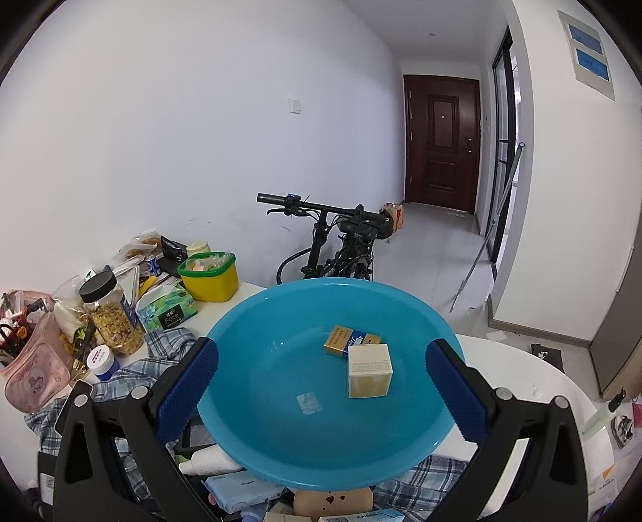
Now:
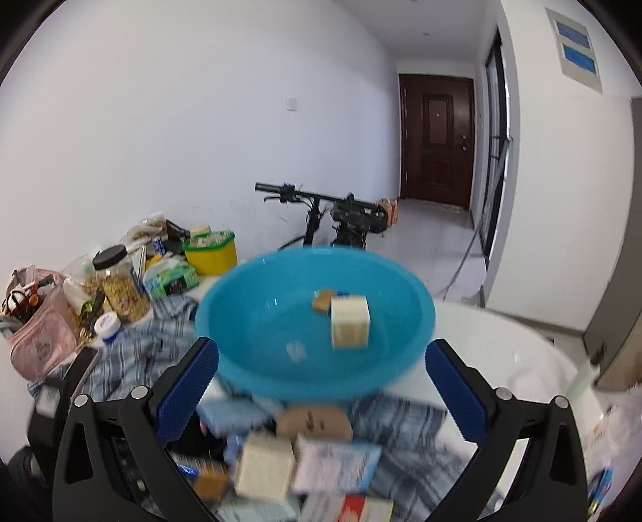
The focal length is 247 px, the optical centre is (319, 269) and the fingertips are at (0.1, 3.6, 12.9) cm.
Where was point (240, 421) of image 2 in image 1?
[253, 499]
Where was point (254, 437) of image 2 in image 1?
[271, 513]
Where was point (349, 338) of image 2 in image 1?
[368, 389]
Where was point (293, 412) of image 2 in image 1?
[312, 493]
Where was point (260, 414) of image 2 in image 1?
[274, 489]
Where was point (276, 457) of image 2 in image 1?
out of view
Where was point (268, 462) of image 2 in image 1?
out of view
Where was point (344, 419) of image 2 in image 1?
[366, 489]
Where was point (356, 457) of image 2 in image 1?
out of view
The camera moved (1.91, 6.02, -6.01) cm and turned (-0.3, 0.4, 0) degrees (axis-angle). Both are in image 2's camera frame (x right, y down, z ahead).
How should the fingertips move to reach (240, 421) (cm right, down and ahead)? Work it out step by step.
Match in image 1: (253, 499)
Lens distortion: too large to triangulate
Depth ≈ 21.3 cm
Right of the camera ≈ -8.3 cm
Down from the camera ≈ 15.9 cm
Offset = (right, down, depth) - fingertips = (-8.3, 15.9, 21.3) - (0.1, 3.6, 12.9) = (-8.4, 12.3, 8.4) cm
If I closed now, would that point be between the fingertips? no
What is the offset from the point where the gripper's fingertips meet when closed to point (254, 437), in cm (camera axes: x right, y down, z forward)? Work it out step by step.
Match in image 1: (271, 513)
Lens distortion: too large to triangulate
Depth ≈ 18.8 cm
Right of the camera ≈ -6.1 cm
Down from the camera ≈ 15.8 cm
Offset = (right, down, depth) - fingertips = (-6.1, 15.8, 18.8) - (0.1, 3.6, 12.9) = (-6.2, 12.2, 5.9) cm
If I closed now, would that point be between the fingertips? no
